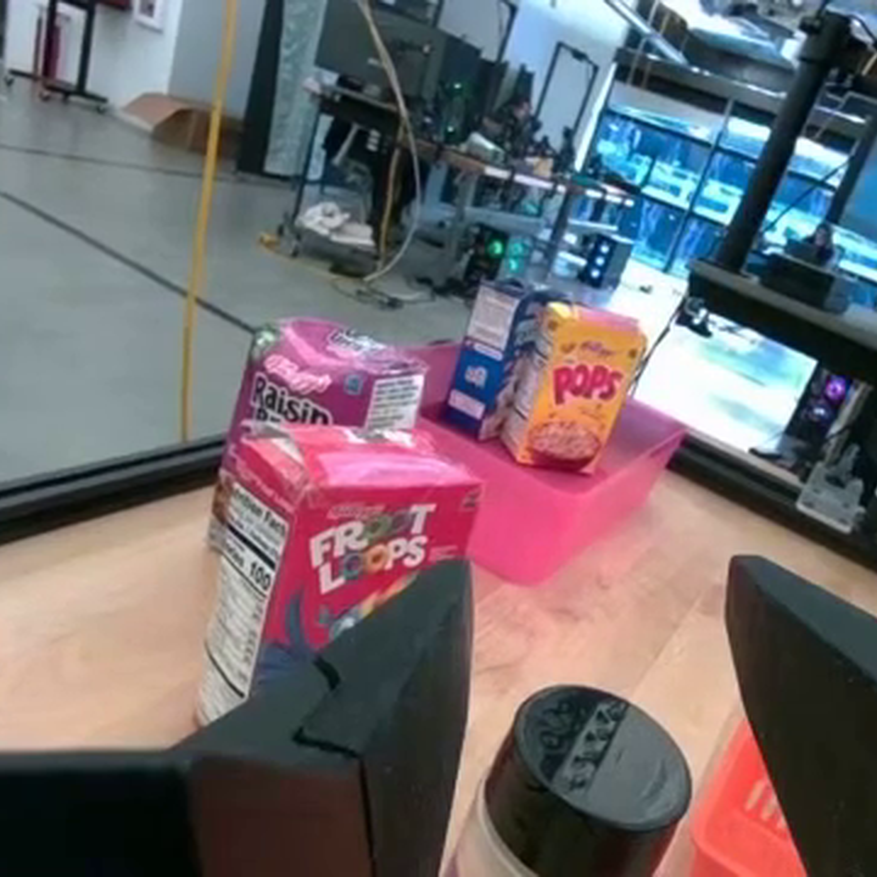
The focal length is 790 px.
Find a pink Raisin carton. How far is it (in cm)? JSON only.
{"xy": [332, 386], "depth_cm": 33.5}
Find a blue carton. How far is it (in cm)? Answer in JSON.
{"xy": [503, 342], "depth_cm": 61.0}
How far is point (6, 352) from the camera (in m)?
2.35
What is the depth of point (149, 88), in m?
5.75
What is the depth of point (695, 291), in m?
1.27
